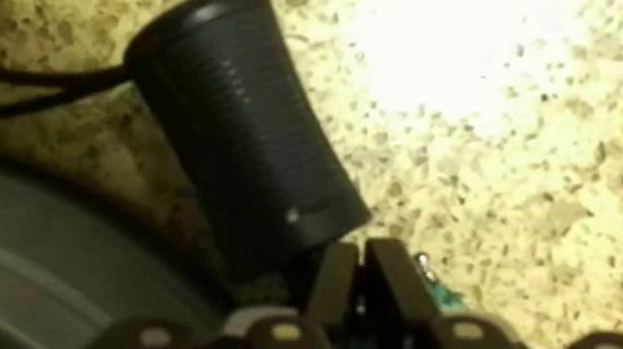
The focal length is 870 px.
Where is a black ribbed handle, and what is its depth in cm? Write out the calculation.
Pixel: (210, 68)
Opposite edges: (182, 4), (308, 250)
Size in the image = sqrt((308 - 182)^2 + (250 - 4)^2) = 276 px
Real size: about 5.5 cm
Distance = focal length * real size / size in the image = 870 * 5.5 / 276 = 17.3 cm
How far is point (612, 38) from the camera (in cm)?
21.1
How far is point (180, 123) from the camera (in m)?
0.18
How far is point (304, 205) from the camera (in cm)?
17.2
